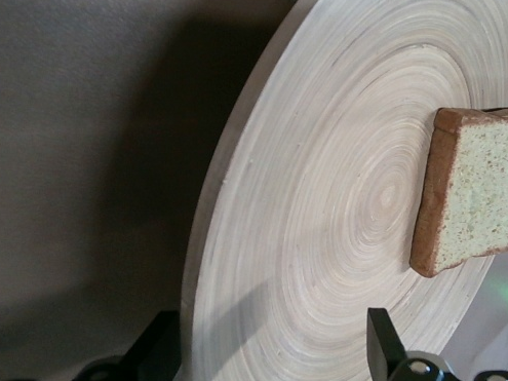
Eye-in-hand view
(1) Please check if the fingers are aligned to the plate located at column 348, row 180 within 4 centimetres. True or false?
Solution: false
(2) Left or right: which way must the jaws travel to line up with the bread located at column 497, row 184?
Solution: right
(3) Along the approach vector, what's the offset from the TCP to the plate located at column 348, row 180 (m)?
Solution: 0.046 metres
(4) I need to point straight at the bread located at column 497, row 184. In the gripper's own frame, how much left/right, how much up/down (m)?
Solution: 0.146 metres to the right, 0.045 metres up
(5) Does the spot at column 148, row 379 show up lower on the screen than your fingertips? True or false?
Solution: true
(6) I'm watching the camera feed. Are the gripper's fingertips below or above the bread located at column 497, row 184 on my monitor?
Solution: below
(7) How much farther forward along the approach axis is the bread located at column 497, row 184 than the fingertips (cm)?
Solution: 11.2 centimetres
